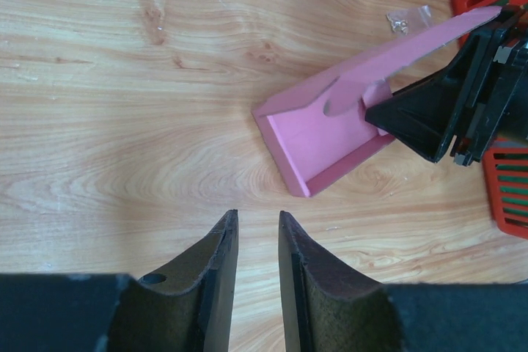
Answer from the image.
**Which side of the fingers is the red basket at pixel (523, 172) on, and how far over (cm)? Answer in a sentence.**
The TCP must translate sideways to align with the red basket at pixel (523, 172), by 30.3 cm to the right.

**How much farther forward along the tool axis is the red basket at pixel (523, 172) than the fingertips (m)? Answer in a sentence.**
In the pointing direction, the distance still to close between the jaws and the red basket at pixel (523, 172) is 0.153 m.

